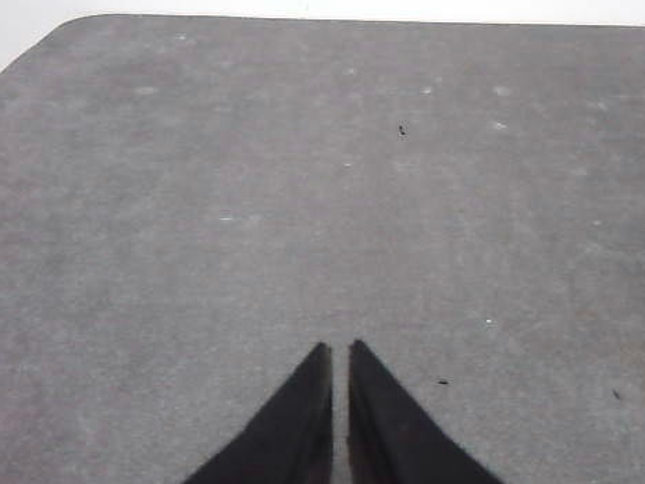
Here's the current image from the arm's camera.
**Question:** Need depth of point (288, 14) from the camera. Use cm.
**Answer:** 69.3 cm.

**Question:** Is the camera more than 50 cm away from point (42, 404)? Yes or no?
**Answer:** No.

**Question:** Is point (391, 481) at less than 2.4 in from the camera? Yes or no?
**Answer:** No.

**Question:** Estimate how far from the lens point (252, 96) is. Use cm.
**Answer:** 52.0 cm.

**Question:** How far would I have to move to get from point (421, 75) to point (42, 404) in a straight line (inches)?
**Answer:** 16.6 in.

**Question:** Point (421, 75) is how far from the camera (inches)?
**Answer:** 22.2 in.

